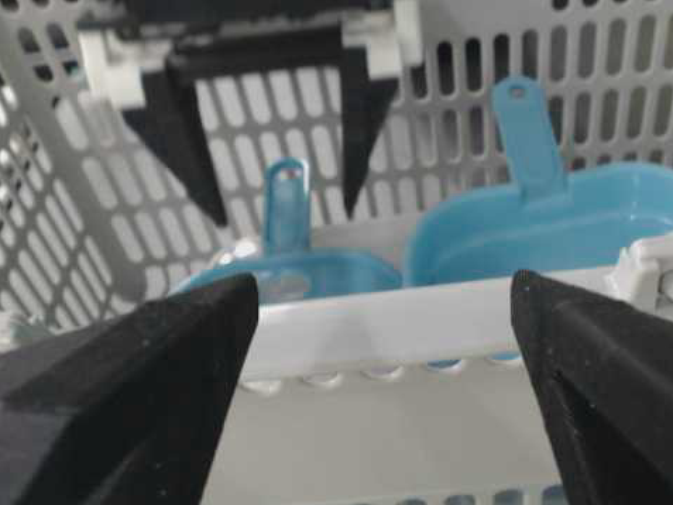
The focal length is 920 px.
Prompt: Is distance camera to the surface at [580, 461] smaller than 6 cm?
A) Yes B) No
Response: B

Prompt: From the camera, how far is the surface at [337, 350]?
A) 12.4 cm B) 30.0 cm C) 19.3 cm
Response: C

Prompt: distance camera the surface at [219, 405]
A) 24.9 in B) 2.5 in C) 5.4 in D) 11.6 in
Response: C

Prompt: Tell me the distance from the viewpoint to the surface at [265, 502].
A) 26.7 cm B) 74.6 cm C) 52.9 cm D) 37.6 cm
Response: A

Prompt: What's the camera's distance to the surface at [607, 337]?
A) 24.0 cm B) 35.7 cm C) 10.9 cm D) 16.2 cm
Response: C

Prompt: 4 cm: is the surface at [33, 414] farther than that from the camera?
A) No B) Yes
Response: B

